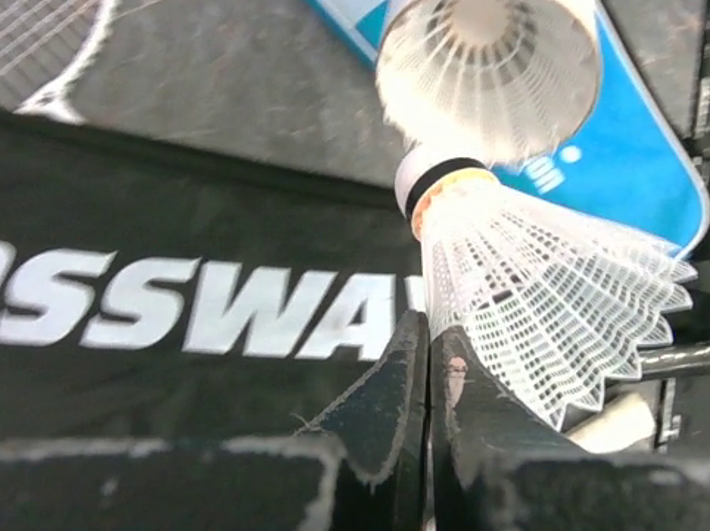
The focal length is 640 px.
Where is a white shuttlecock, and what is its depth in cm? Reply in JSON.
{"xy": [486, 55], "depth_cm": 19.7}
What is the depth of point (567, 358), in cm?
14.7
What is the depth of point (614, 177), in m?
0.40
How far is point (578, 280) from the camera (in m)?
0.15
